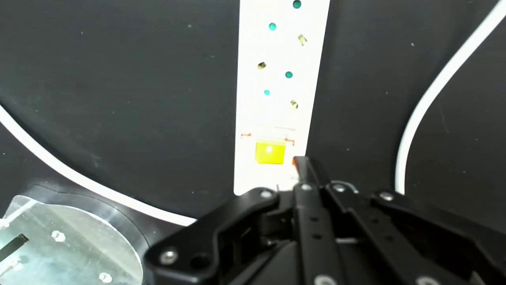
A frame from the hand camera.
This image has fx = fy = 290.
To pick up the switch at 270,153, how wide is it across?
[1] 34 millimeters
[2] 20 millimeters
[2]
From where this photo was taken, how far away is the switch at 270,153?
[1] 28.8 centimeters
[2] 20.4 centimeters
[2]
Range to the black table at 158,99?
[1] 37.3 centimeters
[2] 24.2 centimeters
[2]
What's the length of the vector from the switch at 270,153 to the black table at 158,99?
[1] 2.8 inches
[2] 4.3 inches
[2]
